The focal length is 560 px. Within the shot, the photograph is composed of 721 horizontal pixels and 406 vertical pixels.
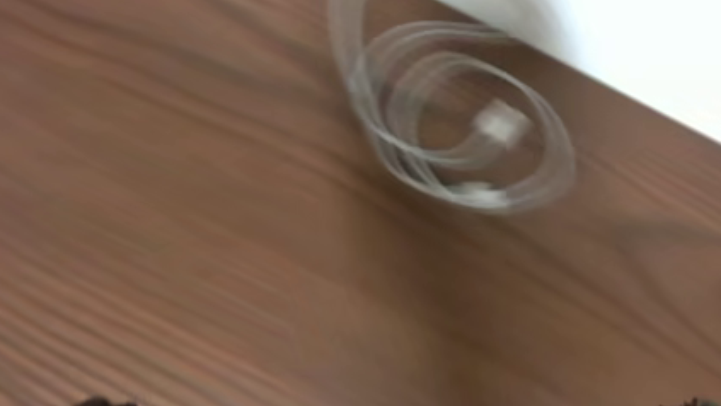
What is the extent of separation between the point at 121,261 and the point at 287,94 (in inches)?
5.63

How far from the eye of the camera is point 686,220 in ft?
1.152

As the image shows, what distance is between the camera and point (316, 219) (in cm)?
34.1

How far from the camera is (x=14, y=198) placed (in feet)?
1.104

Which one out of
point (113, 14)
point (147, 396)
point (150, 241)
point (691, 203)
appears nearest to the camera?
point (147, 396)

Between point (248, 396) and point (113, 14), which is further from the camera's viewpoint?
point (113, 14)

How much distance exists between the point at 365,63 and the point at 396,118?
0.044m

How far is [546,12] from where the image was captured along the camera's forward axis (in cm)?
35.2

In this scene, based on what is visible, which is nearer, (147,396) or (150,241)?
(147,396)

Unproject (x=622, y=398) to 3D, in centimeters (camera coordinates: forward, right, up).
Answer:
(31.3, 15.7, -11.7)

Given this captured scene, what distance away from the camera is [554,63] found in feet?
1.259

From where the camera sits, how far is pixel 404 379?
31.2 centimetres

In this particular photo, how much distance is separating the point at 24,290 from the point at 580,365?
1.060 feet

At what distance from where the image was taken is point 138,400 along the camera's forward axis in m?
0.303

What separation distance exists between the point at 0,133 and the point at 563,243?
1.150 feet

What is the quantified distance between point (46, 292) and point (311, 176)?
0.163 metres

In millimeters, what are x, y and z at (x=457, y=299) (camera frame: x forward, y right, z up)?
(329, 59, -58)

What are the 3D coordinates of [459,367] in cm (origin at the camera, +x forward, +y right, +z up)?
(31.6, 5.8, -9.6)

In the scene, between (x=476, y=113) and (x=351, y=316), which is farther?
(x=476, y=113)

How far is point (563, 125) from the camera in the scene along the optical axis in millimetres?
369

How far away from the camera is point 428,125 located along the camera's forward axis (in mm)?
365

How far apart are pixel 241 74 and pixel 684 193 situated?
0.999 ft

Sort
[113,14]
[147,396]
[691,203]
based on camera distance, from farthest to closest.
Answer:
[113,14] → [691,203] → [147,396]
